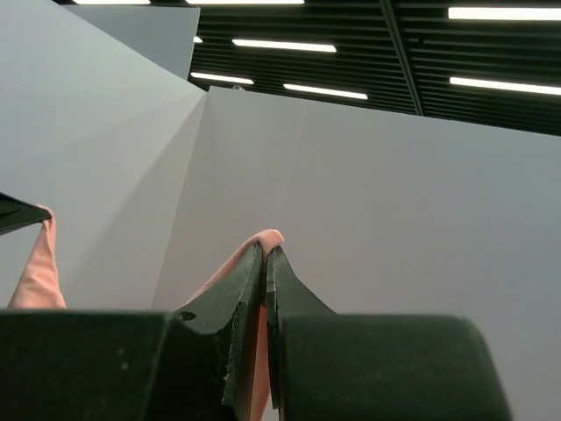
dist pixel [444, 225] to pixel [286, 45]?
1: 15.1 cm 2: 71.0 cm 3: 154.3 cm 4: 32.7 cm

3

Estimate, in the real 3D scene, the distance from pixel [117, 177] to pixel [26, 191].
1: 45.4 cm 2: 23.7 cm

2

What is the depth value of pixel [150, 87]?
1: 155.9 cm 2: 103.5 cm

2

